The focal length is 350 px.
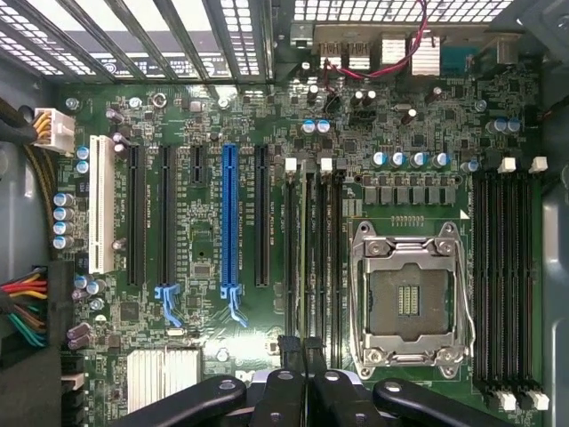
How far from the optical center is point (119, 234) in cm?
23.0

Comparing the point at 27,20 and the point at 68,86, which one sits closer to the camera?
the point at 27,20

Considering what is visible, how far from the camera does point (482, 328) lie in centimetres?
22.7

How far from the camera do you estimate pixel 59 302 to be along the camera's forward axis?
211 mm

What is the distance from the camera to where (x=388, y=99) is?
0.766ft

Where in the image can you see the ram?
(303,254)

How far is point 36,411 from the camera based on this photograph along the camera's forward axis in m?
0.186

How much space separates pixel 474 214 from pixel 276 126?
0.144 m

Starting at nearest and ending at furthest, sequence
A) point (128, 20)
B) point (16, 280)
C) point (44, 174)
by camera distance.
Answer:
point (128, 20), point (16, 280), point (44, 174)

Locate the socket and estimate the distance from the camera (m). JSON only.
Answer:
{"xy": [410, 299], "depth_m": 0.229}

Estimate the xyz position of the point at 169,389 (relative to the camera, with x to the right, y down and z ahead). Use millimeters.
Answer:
(-72, 108, 219)

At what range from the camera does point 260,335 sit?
0.230 m

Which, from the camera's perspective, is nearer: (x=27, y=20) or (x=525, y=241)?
(x=27, y=20)

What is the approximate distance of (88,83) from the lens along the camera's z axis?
0.757 ft

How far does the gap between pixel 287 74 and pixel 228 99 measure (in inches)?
1.68

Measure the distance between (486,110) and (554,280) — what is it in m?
0.121

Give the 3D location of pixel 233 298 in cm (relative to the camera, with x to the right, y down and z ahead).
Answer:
(-3.1, 5.0, 21.7)

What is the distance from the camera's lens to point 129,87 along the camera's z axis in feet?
0.760

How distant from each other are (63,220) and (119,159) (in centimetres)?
5.3
